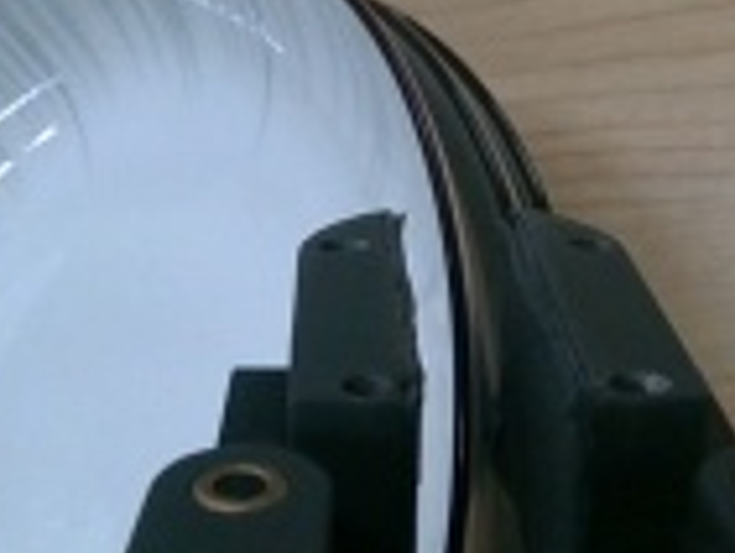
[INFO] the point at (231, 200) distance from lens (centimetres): 19.0
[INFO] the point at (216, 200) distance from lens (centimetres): 19.3
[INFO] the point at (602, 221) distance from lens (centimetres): 16.4
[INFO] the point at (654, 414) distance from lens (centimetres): 7.5
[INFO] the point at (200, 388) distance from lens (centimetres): 18.9
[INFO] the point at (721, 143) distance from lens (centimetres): 15.5
